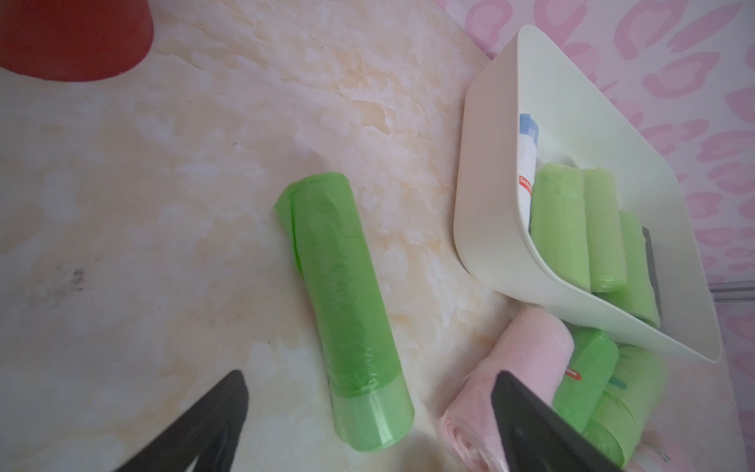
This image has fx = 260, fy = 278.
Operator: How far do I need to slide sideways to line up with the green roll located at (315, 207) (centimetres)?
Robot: left 3.1 cm
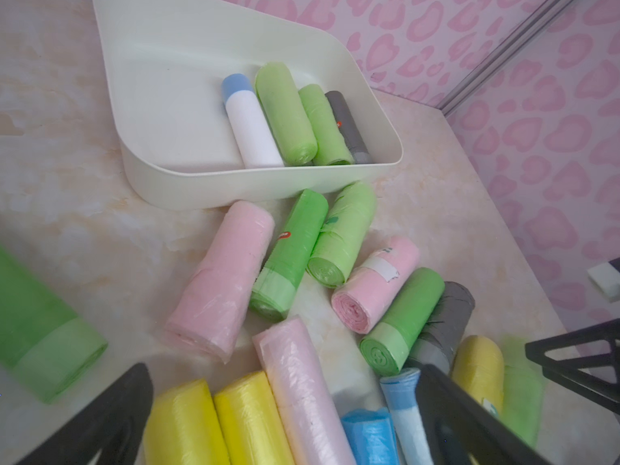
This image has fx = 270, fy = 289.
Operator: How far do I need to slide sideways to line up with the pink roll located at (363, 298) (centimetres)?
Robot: right 8.3 cm
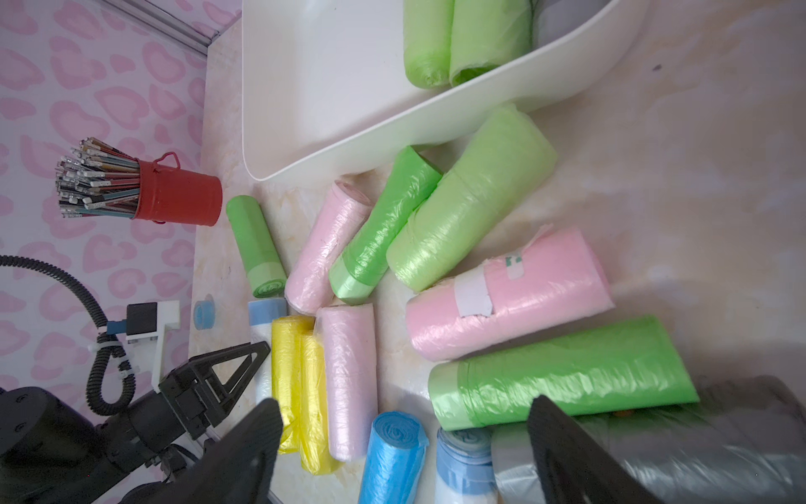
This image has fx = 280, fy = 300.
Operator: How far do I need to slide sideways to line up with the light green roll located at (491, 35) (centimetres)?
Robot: right 5.7 cm
